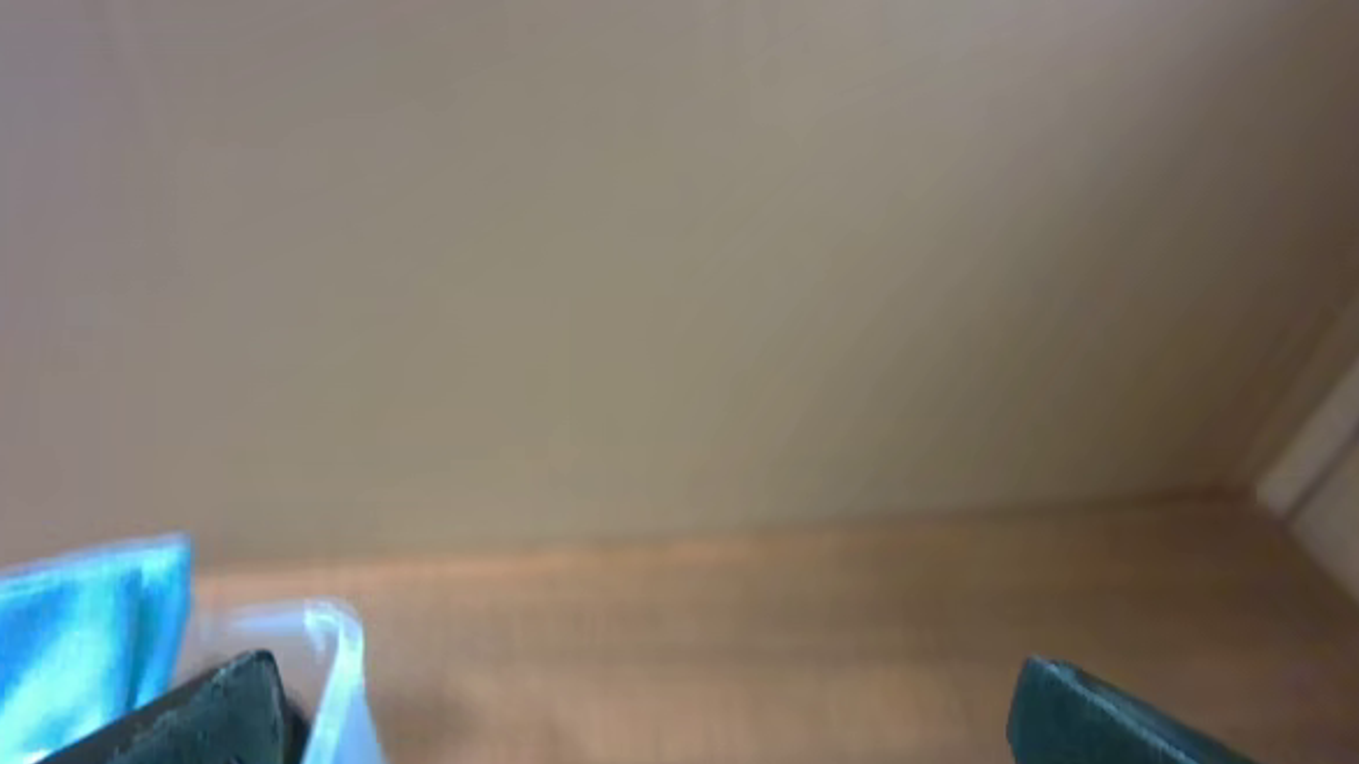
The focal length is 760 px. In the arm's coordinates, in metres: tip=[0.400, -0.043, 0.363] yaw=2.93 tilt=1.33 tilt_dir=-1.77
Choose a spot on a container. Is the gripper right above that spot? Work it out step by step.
Container: at (310, 630)
Going straight down, the gripper lands: below the image
Error right in the image ≈ -0.199 m
Error up in the image ≈ 0.189 m
Image right, in the arm's axes = (cos(yaw), sin(yaw)) = (cos(2.93), sin(2.93)) = (-0.978, 0.210)
Image up, in the arm's axes = (-sin(yaw), cos(yaw)) = (-0.210, -0.978)
Move = error right × image right + error up × image up = -0.199 × (-0.978, 0.210) + 0.189 × (-0.210, -0.978) = (0.155, -0.227) m
Goal = tip + move = (0.400, -0.043) + (0.155, -0.227) = (0.555, -0.270) m
Length of the move = √(0.155² + (-0.227)²) = 0.275 m
Lined up (within 0.02 m)? 0.275 ≥ 0.02, so no
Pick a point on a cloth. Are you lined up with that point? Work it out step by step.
Cloth: at (56, 635)
Going straight down, the gripper lands: below the image
Error right in the image ≈ -0.292 m
Error up in the image ≈ 0.155 m
Image right, in the arm's axes = (cos(yaw), sin(yaw)) = (cos(2.93), sin(2.93)) = (-0.978, 0.210)
Image up, in the arm's axes = (-sin(yaw), cos(yaw)) = (-0.210, -0.978)
Move = error right × image right + error up × image up = -0.292 × (-0.978, 0.210) + 0.155 × (-0.210, -0.978) = (0.253, -0.213) m
Goal = tip + move = (0.400, -0.043) + (0.253, -0.213) = (0.653, -0.256) m
Length of the move = √(0.253² + (-0.213)²) = 0.331 m
Lined up (within 0.02 m)? 0.331 ≥ 0.02, so no
